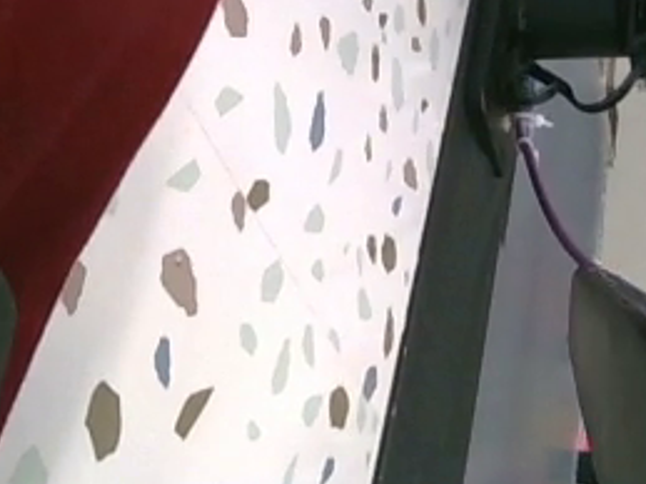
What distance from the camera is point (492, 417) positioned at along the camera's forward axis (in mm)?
538

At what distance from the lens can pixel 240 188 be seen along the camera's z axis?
0.847ft

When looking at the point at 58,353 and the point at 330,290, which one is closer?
the point at 58,353

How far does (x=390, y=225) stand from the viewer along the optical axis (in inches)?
14.86

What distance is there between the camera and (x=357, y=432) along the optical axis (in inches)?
13.86

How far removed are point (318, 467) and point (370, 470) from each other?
52 millimetres

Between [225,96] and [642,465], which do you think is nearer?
[642,465]

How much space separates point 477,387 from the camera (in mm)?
491

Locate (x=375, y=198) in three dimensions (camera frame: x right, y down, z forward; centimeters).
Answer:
(1.9, -1.7, 36.0)

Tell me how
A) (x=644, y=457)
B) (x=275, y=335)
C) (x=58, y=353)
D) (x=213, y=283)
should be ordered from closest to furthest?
(x=644, y=457) < (x=58, y=353) < (x=213, y=283) < (x=275, y=335)

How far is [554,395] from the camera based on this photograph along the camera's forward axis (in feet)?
2.42

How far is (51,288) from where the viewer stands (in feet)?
0.60

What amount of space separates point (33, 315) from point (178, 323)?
56 mm

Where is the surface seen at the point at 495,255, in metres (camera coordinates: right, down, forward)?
(0.092, 0.006, 0.522)

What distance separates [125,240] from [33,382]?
3.8 cm

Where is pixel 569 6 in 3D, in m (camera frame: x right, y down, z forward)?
(0.131, -0.125, 0.504)

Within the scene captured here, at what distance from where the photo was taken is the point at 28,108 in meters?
0.16

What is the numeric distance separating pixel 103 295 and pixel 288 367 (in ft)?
0.32

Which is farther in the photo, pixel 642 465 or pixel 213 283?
pixel 213 283

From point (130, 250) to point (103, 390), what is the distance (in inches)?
1.16

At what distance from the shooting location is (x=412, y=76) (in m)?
0.40

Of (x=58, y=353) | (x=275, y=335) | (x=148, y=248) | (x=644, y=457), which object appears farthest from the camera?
(x=275, y=335)

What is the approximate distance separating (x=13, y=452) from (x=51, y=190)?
48 mm
